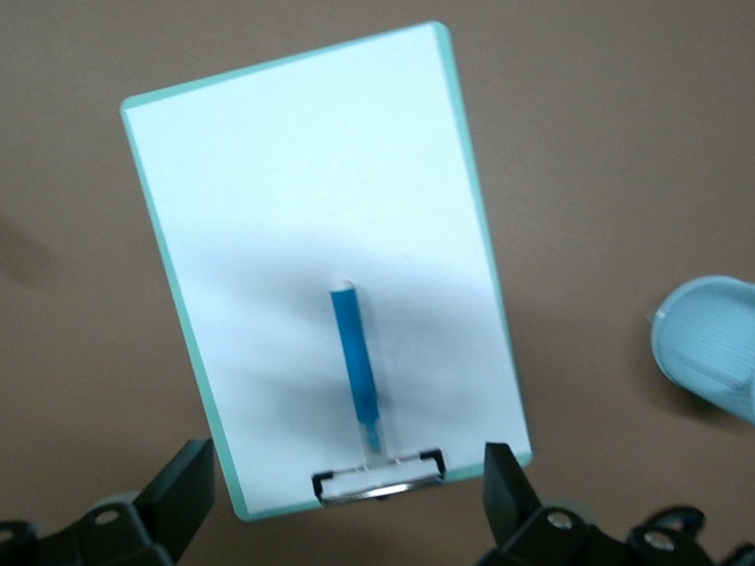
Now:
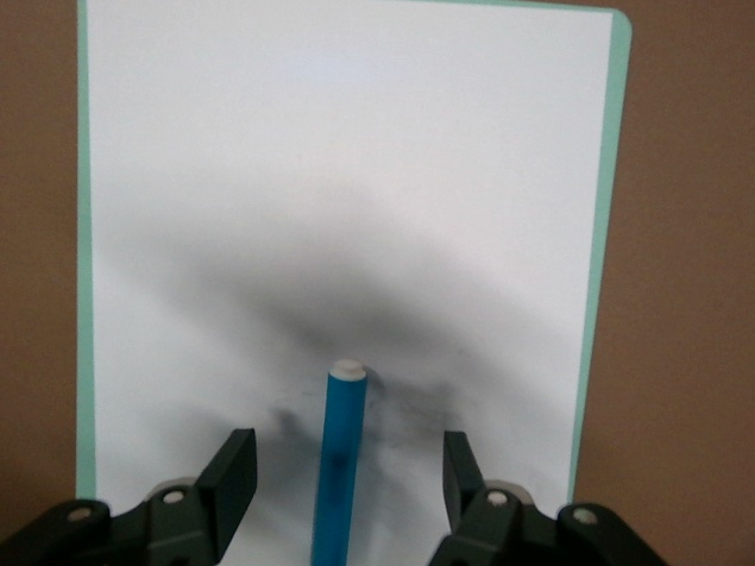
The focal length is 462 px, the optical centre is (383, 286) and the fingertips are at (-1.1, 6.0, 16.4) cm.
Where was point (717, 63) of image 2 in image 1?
[507, 30]
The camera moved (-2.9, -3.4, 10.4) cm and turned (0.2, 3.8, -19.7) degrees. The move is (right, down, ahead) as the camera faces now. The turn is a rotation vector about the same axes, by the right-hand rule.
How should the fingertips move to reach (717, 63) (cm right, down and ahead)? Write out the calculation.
Match in image 1: (507, 30)
Lens distortion: small
Corrected for the turn = (507, 30) rotated by (-0.2, -3.8, 19.7) degrees = (551, 88)
Parallax in x = 551 - 717 = -166 px
Pixels from centre = 551 - 383 = 168 px
Depth = (focal length · move right - pixels from centre · move ahead) / parallax = (462 · (-2.9) - 168 · 10.4) / (-166) = (-1339.8 - 1747.2) / (-166) = -3087 / (-166) = 18.6 cm
Right of the camera ≈ 13.6 cm
Down from the camera ≈ -9.1 cm
From the fingertips = (right, down, depth) - fingertips = (13.6, -9.1, 18.6) - (-1.1, 6.0, 16.4) = (14.7, -15.1, 2.2) cm
Between the fingers? no
